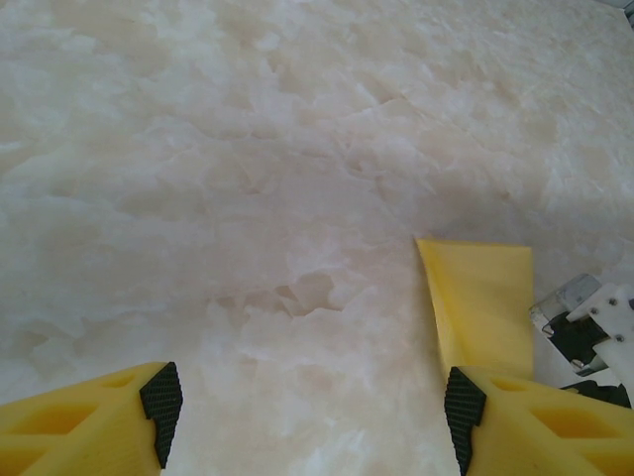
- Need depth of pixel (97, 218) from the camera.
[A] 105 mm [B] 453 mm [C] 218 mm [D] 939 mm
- C
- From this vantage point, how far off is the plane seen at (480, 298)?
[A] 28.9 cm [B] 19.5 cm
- A
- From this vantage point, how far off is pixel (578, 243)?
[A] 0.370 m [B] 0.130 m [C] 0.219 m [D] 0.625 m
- A
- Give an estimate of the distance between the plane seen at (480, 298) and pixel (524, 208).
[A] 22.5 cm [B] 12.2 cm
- B
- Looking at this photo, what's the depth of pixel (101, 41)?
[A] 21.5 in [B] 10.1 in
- B
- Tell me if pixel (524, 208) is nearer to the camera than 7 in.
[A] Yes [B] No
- B
